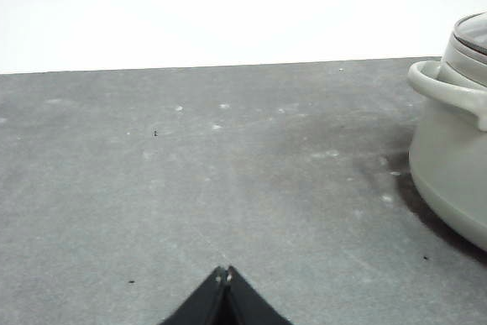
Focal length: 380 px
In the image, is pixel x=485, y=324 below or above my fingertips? Below.
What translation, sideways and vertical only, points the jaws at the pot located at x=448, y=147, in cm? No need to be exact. right by 16 and up by 1
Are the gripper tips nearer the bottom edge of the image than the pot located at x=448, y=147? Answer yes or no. Yes.
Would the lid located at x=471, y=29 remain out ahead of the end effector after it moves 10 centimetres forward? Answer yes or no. Yes.
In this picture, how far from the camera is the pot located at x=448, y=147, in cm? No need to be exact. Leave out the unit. 28
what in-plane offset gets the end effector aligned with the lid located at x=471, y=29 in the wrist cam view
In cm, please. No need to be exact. right by 19 and up by 9
